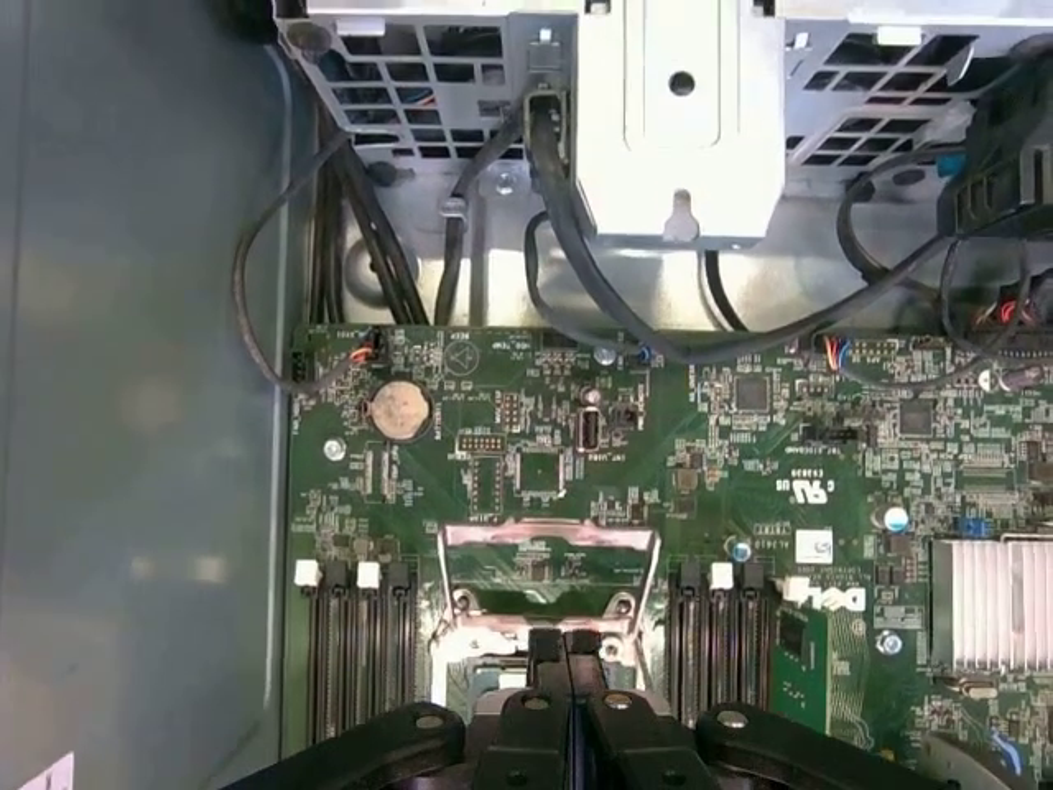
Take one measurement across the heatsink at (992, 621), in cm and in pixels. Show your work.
Actual span ≈ 4.3 cm
Edges: (992, 540), (992, 670)
Span in the image = 670 - 540 = 130 px
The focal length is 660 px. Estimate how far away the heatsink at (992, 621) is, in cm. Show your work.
Depth = focal length * actual span / span in the image = 660 * 4.3 / 130 = 21.8 cm
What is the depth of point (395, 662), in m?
0.225
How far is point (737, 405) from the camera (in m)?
0.229
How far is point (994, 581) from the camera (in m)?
0.216
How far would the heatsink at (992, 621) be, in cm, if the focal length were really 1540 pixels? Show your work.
Depth = focal length * actual span / span in the image = 1540 * 4.3 / 130 = 50.9 cm
